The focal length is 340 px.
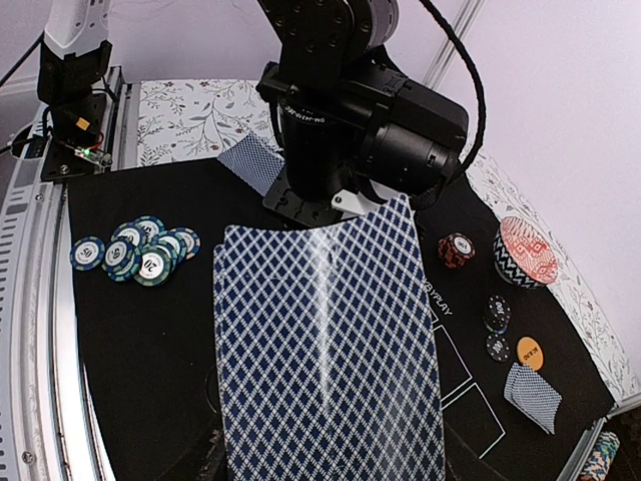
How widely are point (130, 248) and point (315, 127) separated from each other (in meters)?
0.210

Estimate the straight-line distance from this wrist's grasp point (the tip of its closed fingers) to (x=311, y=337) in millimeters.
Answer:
32

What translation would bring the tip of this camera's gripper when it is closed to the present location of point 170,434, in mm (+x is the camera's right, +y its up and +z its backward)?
(-118, -99, -122)

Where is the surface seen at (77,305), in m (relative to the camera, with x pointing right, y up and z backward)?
(-0.220, -0.060, -0.248)

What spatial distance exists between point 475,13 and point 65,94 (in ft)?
2.727

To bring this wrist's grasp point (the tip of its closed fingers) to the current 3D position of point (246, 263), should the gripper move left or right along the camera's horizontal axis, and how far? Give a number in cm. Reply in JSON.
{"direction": "left", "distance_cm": 2.2}

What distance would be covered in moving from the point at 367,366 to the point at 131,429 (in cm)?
23.5

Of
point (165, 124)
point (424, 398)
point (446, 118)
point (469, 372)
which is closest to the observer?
point (424, 398)

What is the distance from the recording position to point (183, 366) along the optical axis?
9.96 inches

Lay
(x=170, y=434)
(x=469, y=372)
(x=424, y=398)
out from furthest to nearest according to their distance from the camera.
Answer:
(x=469, y=372) → (x=170, y=434) → (x=424, y=398)

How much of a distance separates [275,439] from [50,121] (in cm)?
53.1

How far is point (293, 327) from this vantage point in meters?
0.082

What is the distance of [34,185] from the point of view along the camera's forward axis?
302 mm

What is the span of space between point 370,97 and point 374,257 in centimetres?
13.4

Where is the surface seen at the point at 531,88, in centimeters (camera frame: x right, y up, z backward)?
(43.2, 30.9, -56.8)

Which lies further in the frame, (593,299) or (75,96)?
(593,299)

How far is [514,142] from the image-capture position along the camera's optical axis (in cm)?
63.6

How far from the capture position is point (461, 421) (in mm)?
290

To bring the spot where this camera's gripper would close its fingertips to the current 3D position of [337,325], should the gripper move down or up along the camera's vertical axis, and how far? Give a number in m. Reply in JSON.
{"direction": "up", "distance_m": 0.031}

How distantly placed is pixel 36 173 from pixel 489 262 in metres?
0.621

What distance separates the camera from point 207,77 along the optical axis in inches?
23.69

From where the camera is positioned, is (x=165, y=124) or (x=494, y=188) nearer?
(x=165, y=124)

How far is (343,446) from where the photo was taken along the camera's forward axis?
0.066 metres

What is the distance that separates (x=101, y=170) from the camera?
0.350 m

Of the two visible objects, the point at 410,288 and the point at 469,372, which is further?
the point at 469,372

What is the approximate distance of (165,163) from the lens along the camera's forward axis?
39.0cm

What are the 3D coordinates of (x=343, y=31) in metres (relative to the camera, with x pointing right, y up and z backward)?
(0.011, 0.107, -0.154)
